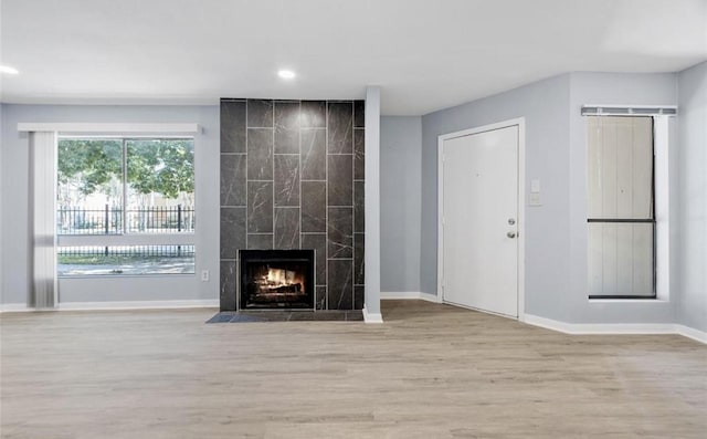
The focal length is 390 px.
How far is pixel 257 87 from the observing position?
13.9ft

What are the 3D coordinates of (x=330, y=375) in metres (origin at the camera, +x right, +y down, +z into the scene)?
(-0.16, 1.09, 2.71)

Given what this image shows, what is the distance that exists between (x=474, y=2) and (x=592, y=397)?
2611 millimetres

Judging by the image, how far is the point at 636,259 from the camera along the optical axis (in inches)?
157

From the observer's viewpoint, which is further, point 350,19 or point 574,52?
point 574,52

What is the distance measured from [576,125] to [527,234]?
3.90 ft

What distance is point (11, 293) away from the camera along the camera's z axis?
475 cm

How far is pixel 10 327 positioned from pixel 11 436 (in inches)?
106

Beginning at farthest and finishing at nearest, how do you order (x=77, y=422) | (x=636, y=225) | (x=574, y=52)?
1. (x=636, y=225)
2. (x=574, y=52)
3. (x=77, y=422)

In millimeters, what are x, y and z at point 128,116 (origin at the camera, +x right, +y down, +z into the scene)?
(-2818, -1288, 4836)

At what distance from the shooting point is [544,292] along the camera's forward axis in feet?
13.1

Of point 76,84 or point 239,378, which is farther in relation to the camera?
point 76,84

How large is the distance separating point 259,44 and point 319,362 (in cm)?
258

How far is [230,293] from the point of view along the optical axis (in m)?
4.64

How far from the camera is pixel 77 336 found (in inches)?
143

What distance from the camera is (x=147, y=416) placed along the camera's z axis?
2.17 metres

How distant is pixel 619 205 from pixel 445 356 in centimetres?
256

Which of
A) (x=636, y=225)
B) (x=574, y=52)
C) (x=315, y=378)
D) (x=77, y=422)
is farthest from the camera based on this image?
(x=636, y=225)

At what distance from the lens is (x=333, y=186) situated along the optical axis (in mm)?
4664

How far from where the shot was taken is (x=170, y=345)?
338 centimetres

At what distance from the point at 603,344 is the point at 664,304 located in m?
0.95

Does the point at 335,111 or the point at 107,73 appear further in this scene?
the point at 335,111

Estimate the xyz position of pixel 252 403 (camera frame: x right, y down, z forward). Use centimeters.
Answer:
(-61, 110, 232)
